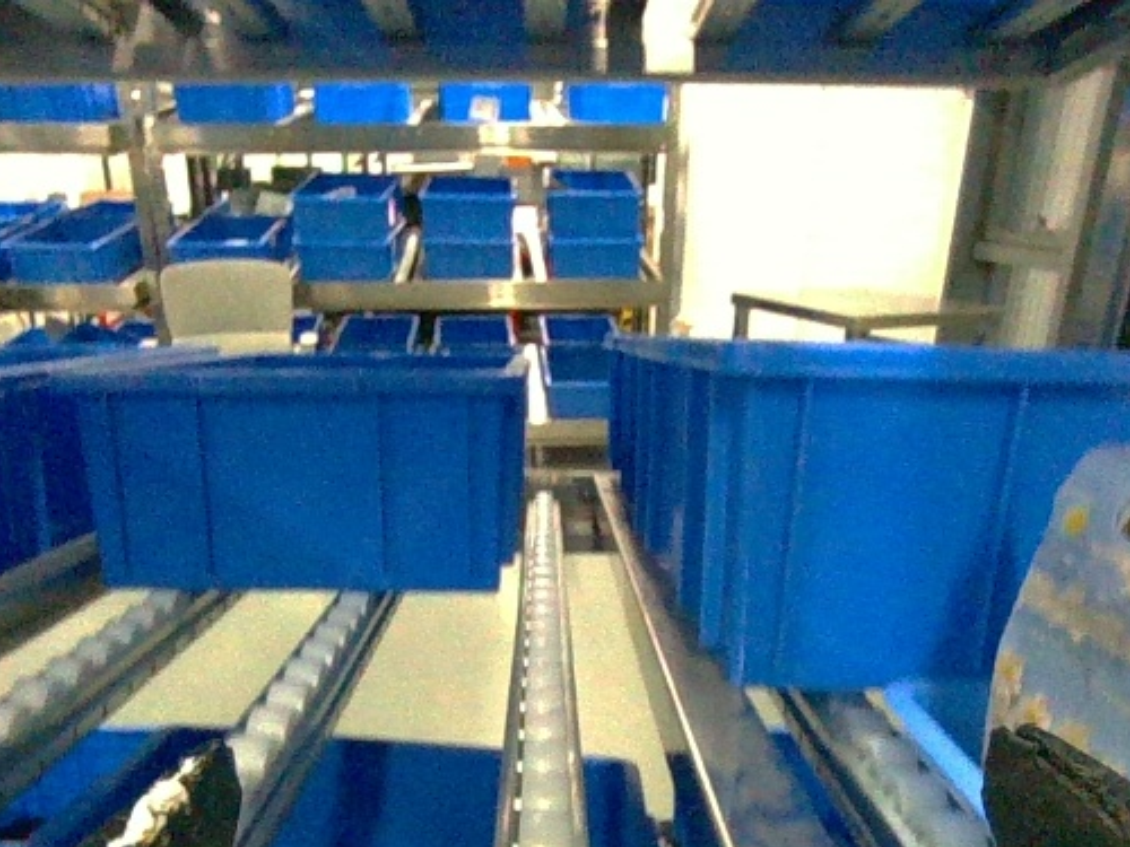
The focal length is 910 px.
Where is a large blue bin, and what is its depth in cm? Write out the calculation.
Location: (841, 502)
Edge pixels: (922, 675), (931, 348)
Apparent span = √((931 - 922)² + (675 - 348)²) = 327 px
Physical span ≈ 16.2 cm
Depth = focal length × physical span / apparent span = 910 × 16.2 / 327 = 45.1 cm
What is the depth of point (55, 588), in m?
0.69
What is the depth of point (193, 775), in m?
0.09
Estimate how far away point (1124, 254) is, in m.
0.85
